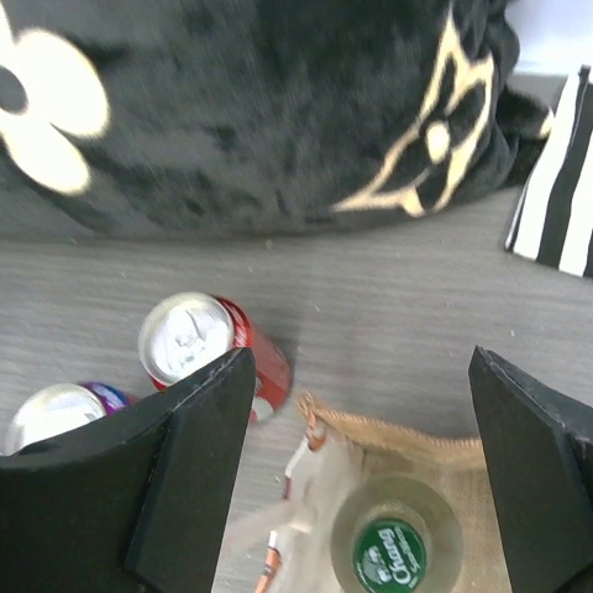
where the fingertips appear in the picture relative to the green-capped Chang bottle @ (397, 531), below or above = above
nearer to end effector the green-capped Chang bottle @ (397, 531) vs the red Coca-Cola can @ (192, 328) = the green-capped Chang bottle
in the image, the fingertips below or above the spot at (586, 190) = below
